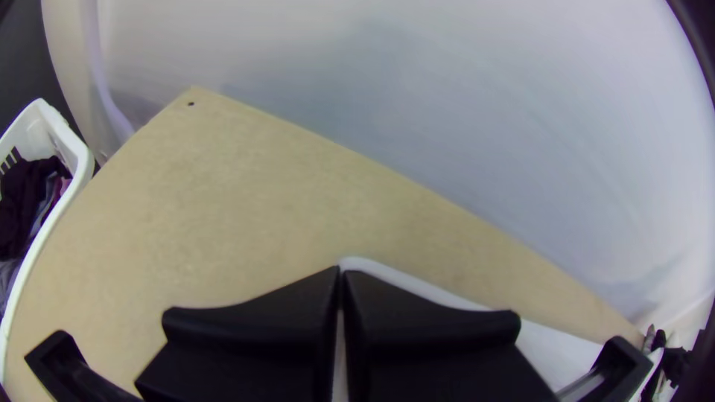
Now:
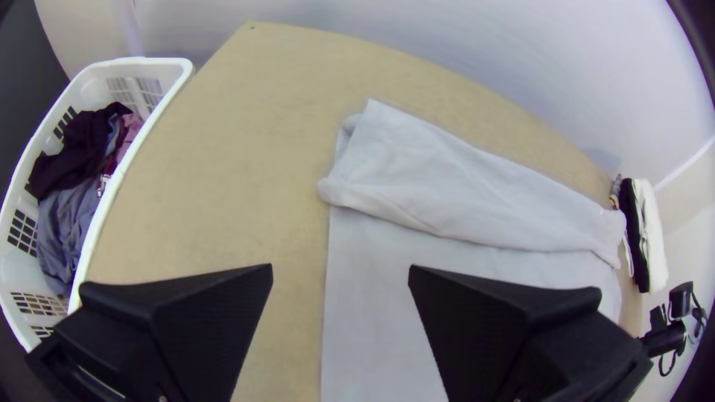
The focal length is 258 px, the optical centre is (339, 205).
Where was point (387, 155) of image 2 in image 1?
out of view
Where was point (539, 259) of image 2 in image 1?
out of view
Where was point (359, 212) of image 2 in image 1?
out of view
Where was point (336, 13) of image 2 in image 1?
[350, 90]
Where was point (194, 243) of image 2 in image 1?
out of view
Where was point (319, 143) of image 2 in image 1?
out of view
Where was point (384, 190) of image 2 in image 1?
out of view
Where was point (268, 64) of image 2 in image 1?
[169, 221]
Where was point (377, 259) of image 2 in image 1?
out of view
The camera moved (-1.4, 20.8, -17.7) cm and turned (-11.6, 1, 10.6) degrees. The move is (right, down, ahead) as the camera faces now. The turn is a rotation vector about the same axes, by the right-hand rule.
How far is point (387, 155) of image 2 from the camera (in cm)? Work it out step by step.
Match in image 1: out of view, so can't triangulate
Depth ≈ 25.4 cm
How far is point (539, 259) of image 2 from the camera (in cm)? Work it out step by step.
Match in image 1: out of view, so can't triangulate
Depth ≈ 26.7 cm
